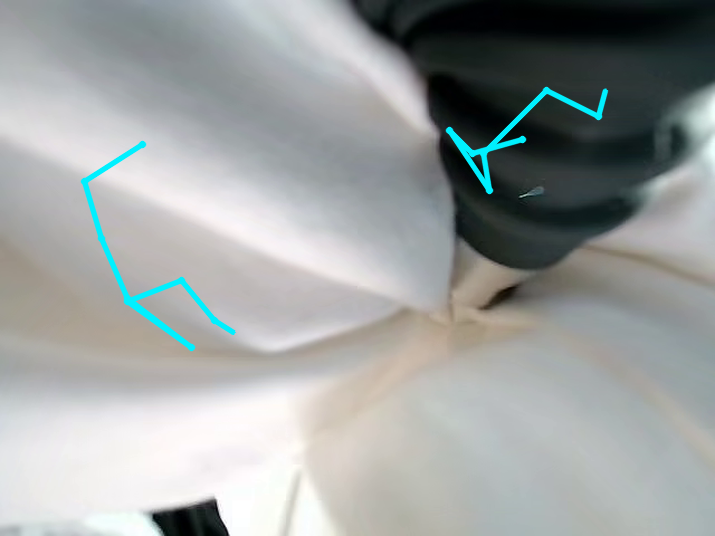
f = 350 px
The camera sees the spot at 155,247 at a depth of 6.6 cm.
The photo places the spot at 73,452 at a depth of 7.6 cm.
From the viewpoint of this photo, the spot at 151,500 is 7.5 cm away.
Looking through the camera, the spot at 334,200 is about 6.7 cm away.
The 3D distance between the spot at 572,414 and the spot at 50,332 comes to 11.7 cm.
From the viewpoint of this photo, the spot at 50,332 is 6.8 cm away.
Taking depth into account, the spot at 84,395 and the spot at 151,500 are 2.7 cm apart.
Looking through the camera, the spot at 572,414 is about 8.9 cm away.
